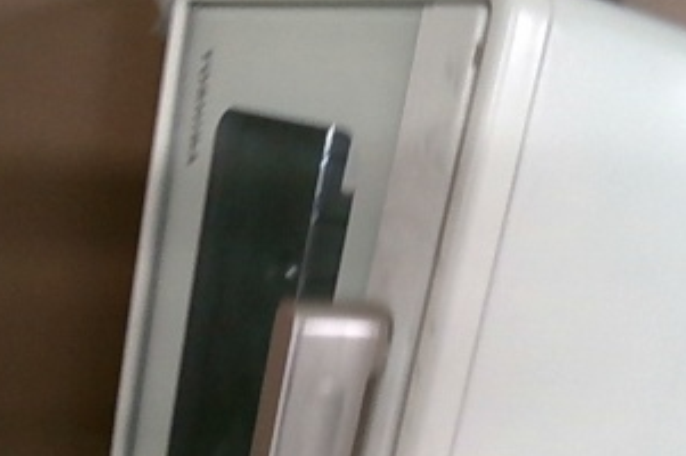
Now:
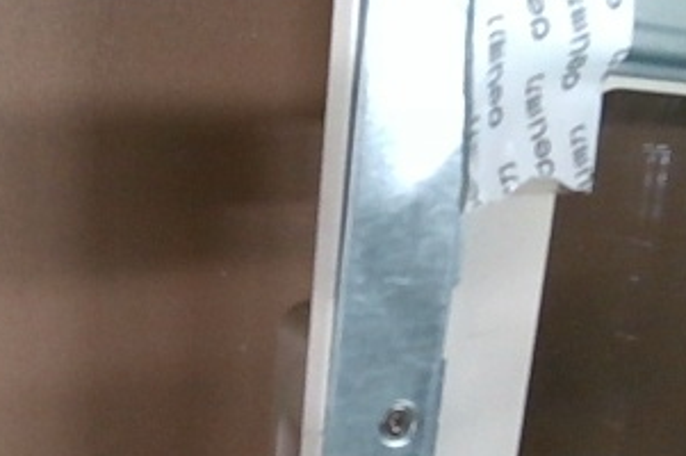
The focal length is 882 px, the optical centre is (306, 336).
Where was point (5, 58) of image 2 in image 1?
out of view
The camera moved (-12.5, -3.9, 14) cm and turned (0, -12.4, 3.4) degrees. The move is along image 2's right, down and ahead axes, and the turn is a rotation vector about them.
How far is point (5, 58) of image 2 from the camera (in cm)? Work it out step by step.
Same point in image 1: out of view, so can't triangulate
Depth by eye ≈ 15.1 cm
